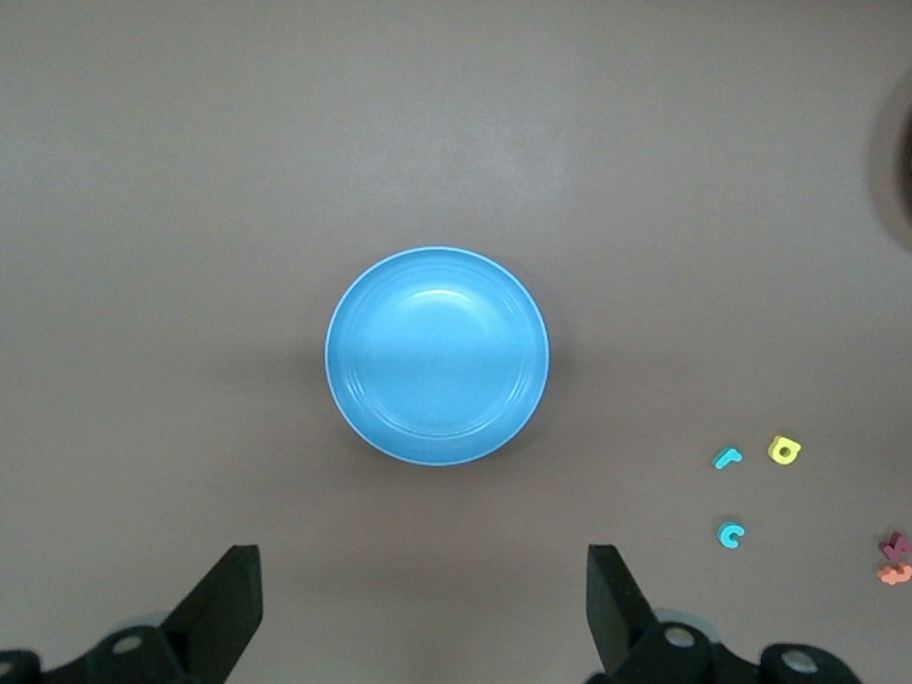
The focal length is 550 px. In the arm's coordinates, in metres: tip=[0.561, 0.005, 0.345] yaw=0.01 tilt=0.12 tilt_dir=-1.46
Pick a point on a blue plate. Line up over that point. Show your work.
Blue plate: pixel (438, 338)
Going straight down, the gripper lands at: (444, 338)
Error right in the picture ≈ -0.005 m
Error up in the picture ≈ 0.000 m
Picture right, in the arm's axes = (cos(yaw), sin(yaw)) = (cos(0.01), sin(0.01)) = (1.000, 0.010)
Picture up, in the arm's axes = (-sin(yaw), cos(yaw)) = (-0.010, 1.000)
Move = error right · picture right + error up · picture up = -0.005 · (1.000, 0.010) + 0.000 · (-0.010, 1.000) = (-0.005, 0.000) m
New position = tip + move = (0.561, 0.005) + (-0.005, 0.000) = (0.556, 0.005) m
Distance to move = √((-0.005)² + 0.000²) = 0.005 m
Lined up to begin with (within 0.02 m)? 0.005 < 0.02, so yes
